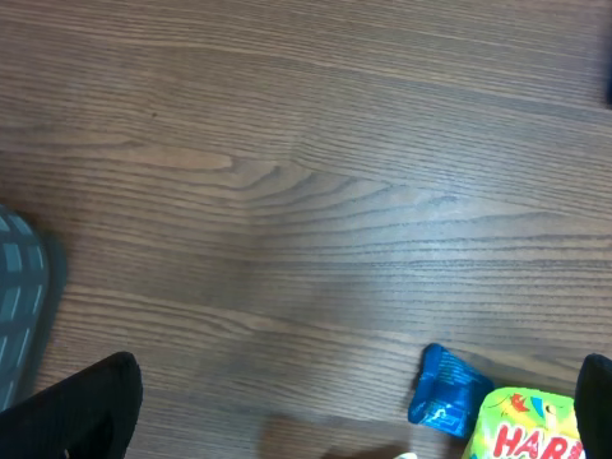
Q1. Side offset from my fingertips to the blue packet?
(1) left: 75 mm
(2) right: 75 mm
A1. (2)

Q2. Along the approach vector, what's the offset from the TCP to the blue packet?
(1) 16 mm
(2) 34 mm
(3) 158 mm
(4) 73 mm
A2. (3)

